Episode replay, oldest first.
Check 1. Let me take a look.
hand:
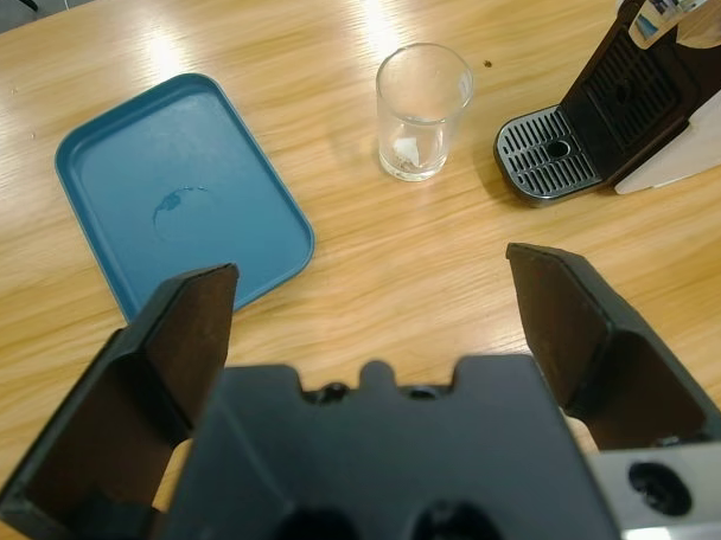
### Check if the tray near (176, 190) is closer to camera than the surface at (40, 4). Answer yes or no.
yes

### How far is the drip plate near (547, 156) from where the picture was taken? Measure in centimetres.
approximately 31.2 centimetres

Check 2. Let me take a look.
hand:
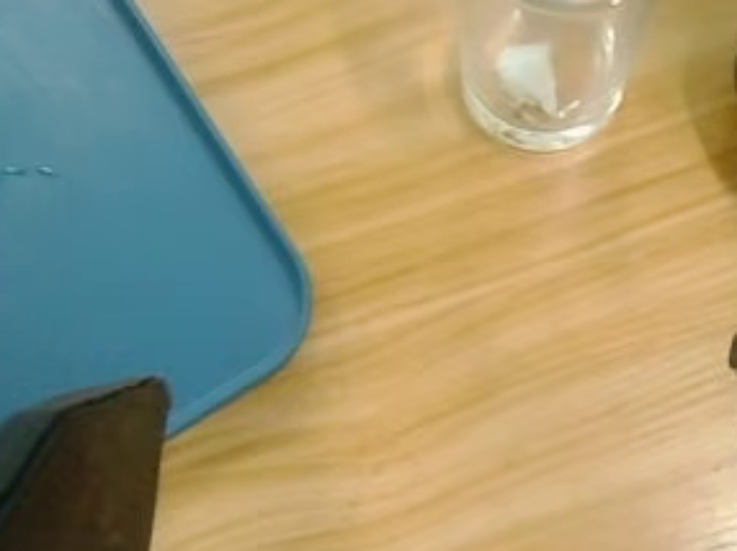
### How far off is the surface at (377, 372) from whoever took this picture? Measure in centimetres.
approximately 28.9 centimetres

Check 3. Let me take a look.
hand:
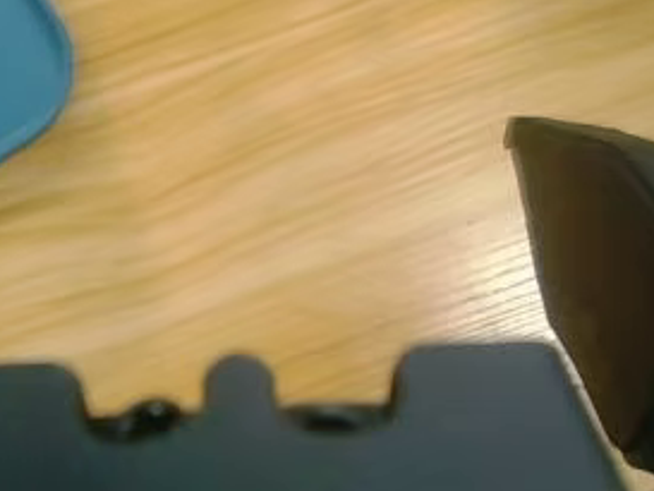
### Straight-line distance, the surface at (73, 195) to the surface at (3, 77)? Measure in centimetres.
approximately 5.4 centimetres

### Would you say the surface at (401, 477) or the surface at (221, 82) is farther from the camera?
the surface at (221, 82)

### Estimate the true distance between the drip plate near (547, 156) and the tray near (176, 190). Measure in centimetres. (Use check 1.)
approximately 33.7 centimetres

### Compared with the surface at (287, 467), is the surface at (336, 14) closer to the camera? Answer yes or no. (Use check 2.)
no

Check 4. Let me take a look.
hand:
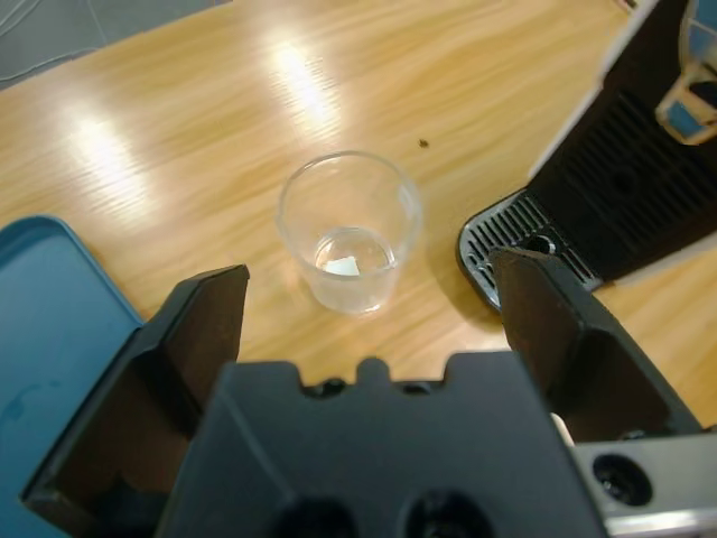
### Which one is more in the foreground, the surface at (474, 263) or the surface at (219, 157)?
the surface at (474, 263)

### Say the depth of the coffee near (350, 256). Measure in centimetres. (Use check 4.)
approximately 24.3 centimetres

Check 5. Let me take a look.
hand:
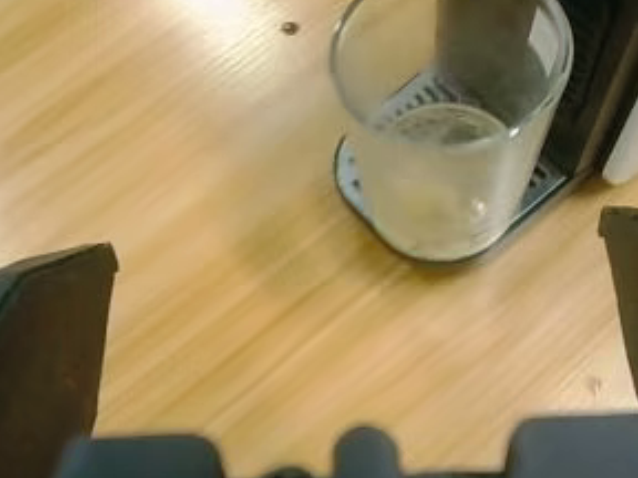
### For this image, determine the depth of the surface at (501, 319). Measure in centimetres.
approximately 26.8 centimetres

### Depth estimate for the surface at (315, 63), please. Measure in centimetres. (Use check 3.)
approximately 27.8 centimetres

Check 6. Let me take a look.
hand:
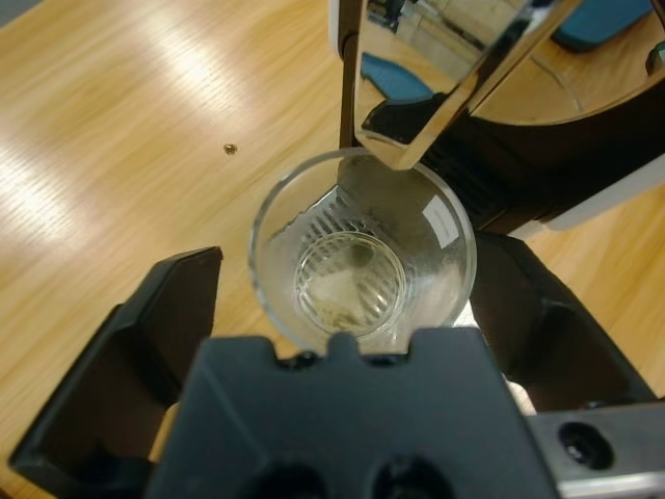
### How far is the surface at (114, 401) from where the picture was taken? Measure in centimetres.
approximately 6.7 centimetres

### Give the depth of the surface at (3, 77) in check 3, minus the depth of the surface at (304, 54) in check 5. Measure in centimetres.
-8.8 centimetres

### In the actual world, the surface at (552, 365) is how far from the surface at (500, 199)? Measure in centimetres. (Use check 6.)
approximately 5.2 centimetres

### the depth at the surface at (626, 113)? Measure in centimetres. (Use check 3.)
approximately 29.2 centimetres

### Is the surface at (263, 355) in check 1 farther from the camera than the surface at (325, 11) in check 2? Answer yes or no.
no

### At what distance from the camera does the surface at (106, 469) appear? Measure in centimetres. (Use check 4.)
approximately 6.1 centimetres

